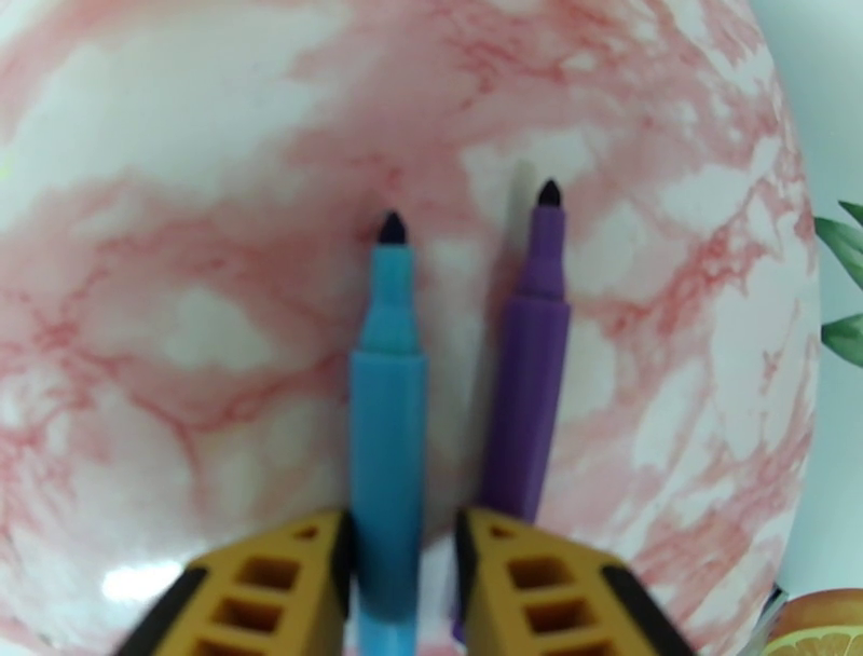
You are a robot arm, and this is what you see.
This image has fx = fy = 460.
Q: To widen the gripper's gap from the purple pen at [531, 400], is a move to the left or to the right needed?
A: left
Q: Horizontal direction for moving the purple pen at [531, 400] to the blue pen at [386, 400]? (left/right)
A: left
